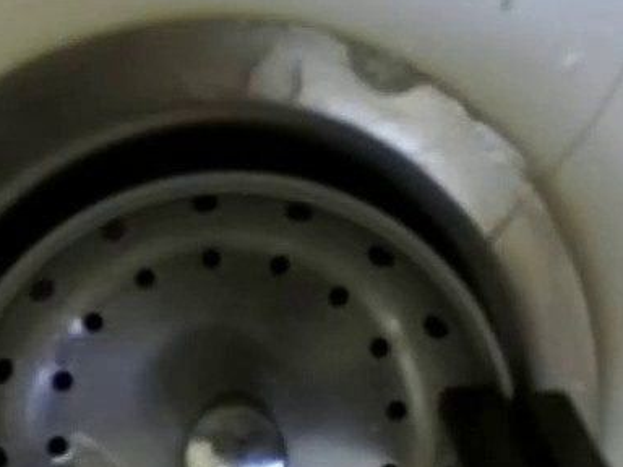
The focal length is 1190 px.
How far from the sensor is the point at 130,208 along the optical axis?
0.500 feet

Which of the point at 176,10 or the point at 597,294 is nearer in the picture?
the point at 176,10

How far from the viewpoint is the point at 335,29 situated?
15.3 cm

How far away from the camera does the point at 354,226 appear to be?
161mm

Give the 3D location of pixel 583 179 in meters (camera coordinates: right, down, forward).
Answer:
(0.037, -0.007, 0.165)

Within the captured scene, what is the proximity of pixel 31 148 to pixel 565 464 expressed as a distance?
75 mm

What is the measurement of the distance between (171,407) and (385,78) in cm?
5.2

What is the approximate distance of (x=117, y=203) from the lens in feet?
0.497

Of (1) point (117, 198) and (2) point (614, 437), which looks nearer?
(1) point (117, 198)

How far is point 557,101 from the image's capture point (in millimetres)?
161

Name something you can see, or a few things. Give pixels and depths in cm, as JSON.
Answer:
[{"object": "sink hole cover", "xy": [148, 425], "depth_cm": 15.8}]

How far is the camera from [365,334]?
0.163 meters

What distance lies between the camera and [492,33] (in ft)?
0.516

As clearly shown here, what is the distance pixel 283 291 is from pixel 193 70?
0.104 feet

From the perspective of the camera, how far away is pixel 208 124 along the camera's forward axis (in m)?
0.152

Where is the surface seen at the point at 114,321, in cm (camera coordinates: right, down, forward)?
(-2.6, 1.2, 15.5)
